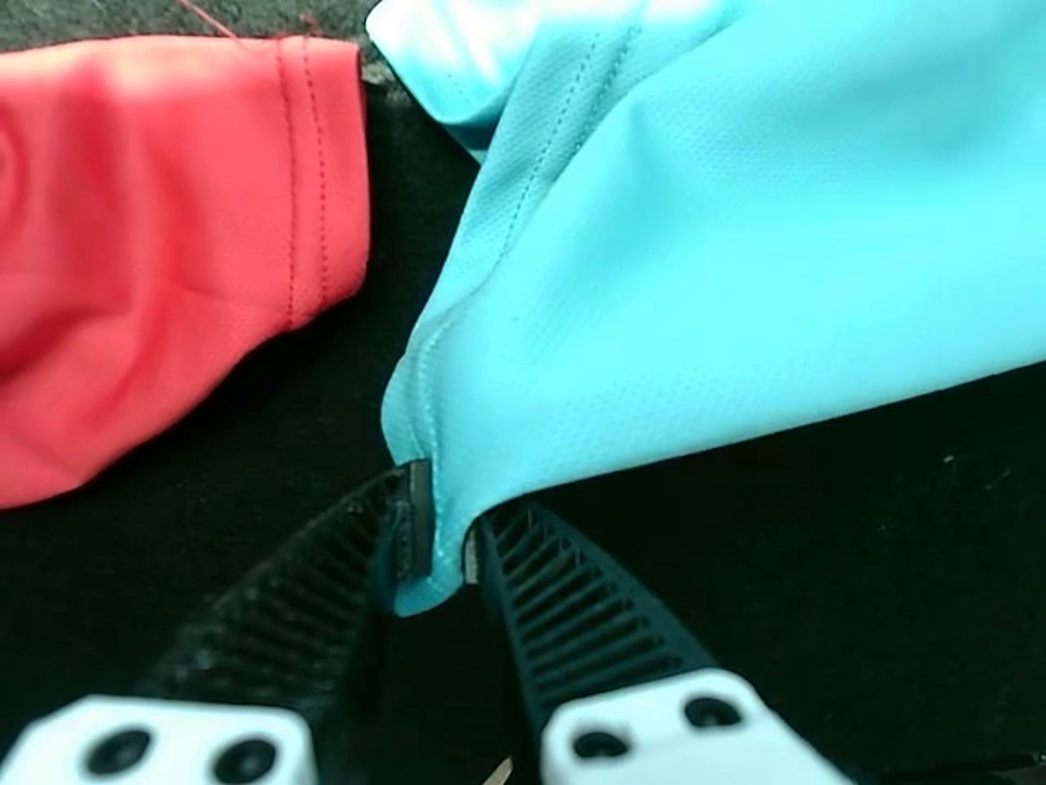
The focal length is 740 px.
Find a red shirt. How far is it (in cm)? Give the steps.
Position in the image: (146, 247)
Edge pixels: (184, 36), (184, 414)
Size in pixels = 414 − 36 = 378 px
Actual size ≈ 8.8 cm
Distance from the camera = focal length × actual size ÷ size in pixels = 740 × 8.8 ÷ 378 = 17.2 cm
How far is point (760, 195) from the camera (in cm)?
15.8
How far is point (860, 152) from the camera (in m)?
0.160
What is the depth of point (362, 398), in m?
0.202
